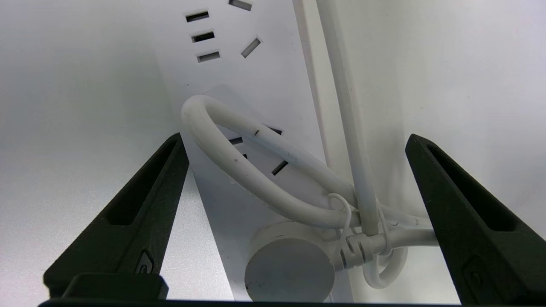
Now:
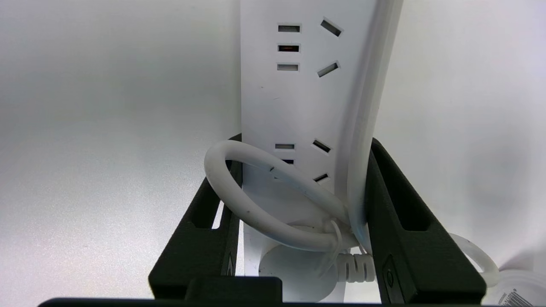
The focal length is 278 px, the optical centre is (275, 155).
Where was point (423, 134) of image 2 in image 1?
[440, 132]
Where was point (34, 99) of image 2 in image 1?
out of view
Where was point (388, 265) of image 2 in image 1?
on the gripper
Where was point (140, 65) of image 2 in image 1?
[94, 53]
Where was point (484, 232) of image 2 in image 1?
hidden
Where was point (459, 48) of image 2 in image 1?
[485, 27]
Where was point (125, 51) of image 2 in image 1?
[75, 35]
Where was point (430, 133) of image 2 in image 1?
[448, 131]
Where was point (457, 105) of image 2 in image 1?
[482, 96]
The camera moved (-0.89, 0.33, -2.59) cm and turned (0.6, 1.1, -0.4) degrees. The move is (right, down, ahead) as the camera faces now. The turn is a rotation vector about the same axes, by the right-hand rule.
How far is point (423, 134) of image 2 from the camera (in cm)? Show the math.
Match in image 1: (440, 132)
Lens distortion: small
With the camera's turn undone = (440, 132) rotated by (-0.6, -1.1, 0.4) degrees = (433, 136)
Shift in x = 433 - 423 = 10 px
Pixels from centre = 433 - 275 = 158 px
Depth = (focal length * move right - pixels from centre * move ahead) / shift = (278 * (-0.89) - 158 * (-2.59)) / 10 = (-247.42 - (-409.22)) / 10 = 161.8 / 10 = 16.2 cm
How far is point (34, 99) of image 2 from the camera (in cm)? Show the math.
Match in image 1: out of view, so can't triangulate
Estimated depth ≈ 13.7 cm
